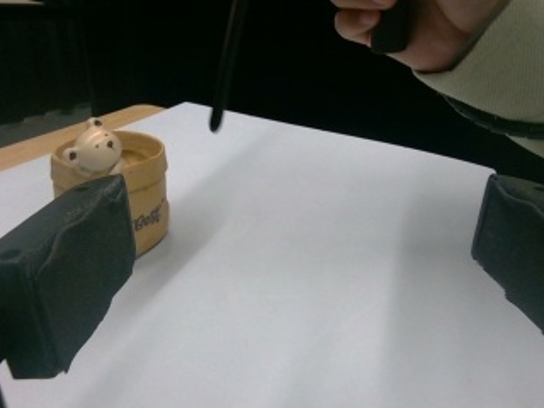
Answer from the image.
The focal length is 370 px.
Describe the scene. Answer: A white surface with a wooden edge stands against a dark background, with dark gripper fingers at both sides of the view. A tan, bucket-like container with a small animal figure on it is at the left. At the top, a hand holds something black, and a thin black rod hangs down nearby.
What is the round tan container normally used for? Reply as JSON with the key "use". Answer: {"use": "holding small items"}
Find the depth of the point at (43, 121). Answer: 2.070 m
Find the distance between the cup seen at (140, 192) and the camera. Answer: 0.257 m
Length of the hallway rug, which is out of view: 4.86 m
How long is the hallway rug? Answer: The hallway rug is 4.86 m long.
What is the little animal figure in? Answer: The round tan container.
